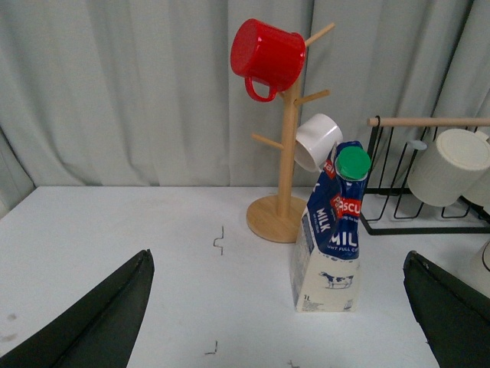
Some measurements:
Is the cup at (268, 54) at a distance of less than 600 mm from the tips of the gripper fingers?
yes
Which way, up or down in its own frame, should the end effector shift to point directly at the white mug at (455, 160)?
down
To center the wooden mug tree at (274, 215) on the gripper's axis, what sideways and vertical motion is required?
right 4.2 cm and down 23.4 cm
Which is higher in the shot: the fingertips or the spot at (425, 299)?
the fingertips
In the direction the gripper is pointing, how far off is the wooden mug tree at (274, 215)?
roughly 35.7 cm
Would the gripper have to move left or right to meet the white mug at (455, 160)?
right
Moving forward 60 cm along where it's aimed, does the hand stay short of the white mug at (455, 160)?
no
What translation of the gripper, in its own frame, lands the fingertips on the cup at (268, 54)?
right 1.8 cm, up 2.9 cm and forward 29.8 cm
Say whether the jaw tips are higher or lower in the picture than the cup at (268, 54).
lower
